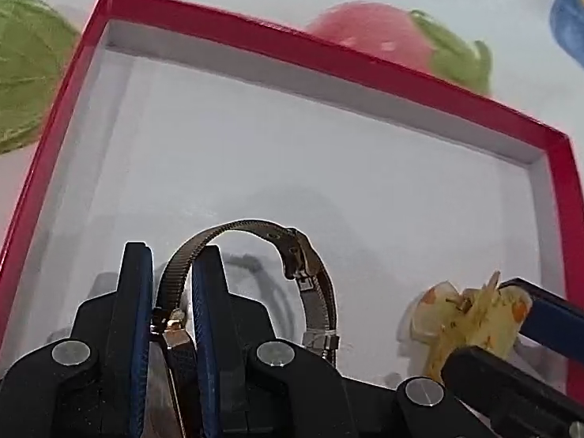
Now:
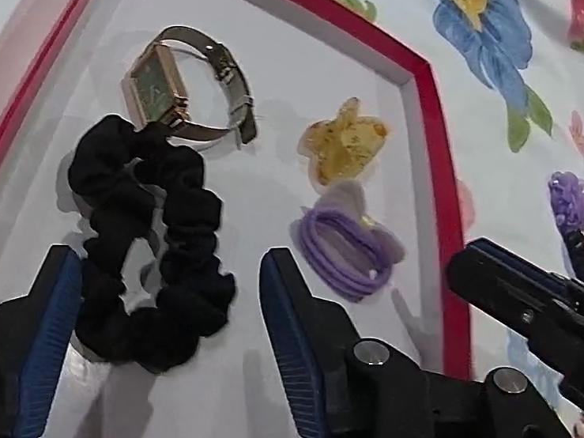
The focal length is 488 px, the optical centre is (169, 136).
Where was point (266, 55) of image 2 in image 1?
[344, 206]
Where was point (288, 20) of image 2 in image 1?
[372, 117]
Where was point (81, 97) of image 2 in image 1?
hidden
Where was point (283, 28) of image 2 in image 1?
[365, 137]
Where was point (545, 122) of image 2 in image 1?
out of view
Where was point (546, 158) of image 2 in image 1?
out of view
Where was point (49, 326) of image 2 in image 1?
on the gripper
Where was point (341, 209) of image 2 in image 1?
out of view
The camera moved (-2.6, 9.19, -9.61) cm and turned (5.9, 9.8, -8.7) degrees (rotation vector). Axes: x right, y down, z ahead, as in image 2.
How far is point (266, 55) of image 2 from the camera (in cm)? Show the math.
Same point in image 1: (344, 206)
Lens distortion: too large to triangulate
Depth by eye ≈ 26.1 cm
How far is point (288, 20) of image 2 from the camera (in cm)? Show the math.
Same point in image 1: (372, 117)
Lens distortion: too large to triangulate
Depth by eye ≈ 28.4 cm
